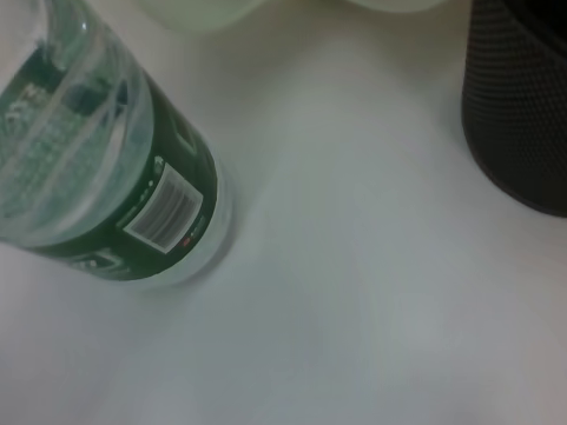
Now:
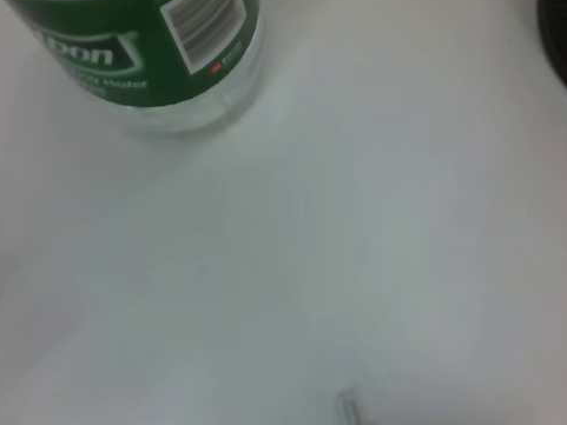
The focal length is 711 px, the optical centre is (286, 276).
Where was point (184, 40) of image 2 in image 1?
[151, 238]
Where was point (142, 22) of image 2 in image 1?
[111, 241]
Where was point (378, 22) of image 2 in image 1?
[327, 158]
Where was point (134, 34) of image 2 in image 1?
[108, 249]
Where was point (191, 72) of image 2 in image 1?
[165, 252]
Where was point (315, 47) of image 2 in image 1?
[276, 189]
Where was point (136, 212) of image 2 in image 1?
[148, 357]
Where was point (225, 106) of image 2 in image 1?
[206, 259]
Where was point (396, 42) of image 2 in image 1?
[345, 173]
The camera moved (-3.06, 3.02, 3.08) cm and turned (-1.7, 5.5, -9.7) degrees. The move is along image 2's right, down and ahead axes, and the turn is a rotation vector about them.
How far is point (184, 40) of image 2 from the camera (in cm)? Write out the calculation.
Same point in image 1: (151, 238)
Lens distortion: small
Corrected for the turn = (151, 238) rotated by (1.7, -5.5, 9.7) degrees = (89, 187)
Shift in y = 187 - 40 = 147 px
Pixels from centre = 187 - 276 = -89 px
Depth = (focal length * move down - pixels from centre * move ahead) / shift = (711 * 3.02 - (-89) * 3.08) / 147 = (2147.22 - (-274.12)) / 147 = 2421.34 / 147 = 16.5 cm
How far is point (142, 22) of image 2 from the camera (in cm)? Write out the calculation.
Same point in image 1: (111, 241)
Lens distortion: small
Corrected for the turn = (111, 241) rotated by (1.7, -5.5, 9.7) degrees = (47, 183)
Shift in y = 183 - 22 = 161 px
Pixels from centre = 183 - 276 = -93 px
Depth = (focal length * move down - pixels from centre * move ahead) / shift = (711 * 3.02 - (-93) * 3.08) / 161 = (2147.22 - (-286.44)) / 161 = 2433.66 / 161 = 15.1 cm
